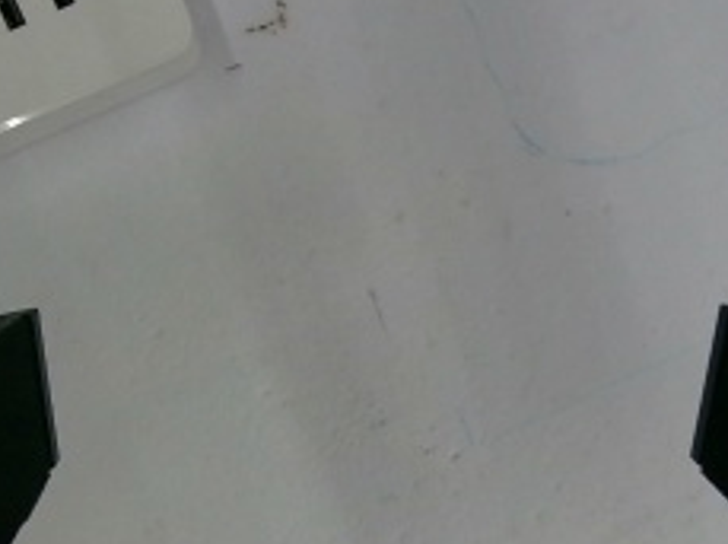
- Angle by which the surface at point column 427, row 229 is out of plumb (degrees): 90
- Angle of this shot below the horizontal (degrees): 78
